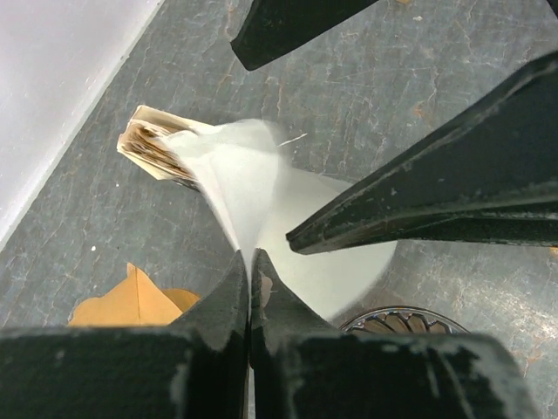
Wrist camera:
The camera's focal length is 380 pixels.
The 3D distance between pixel <174, 185> and pixel <132, 316> comes to 290 mm.
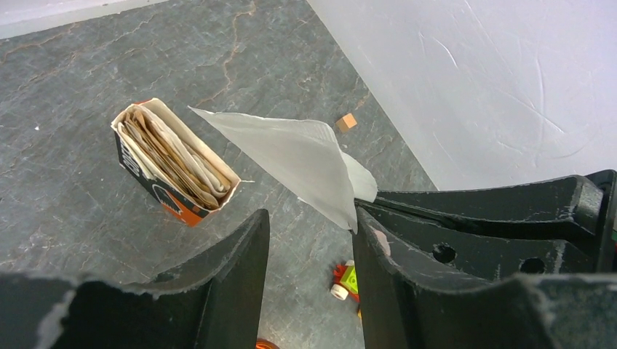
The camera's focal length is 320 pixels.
The 3D distance between pixel <529, 105> and pixel <31, 137> comes to 735 mm.
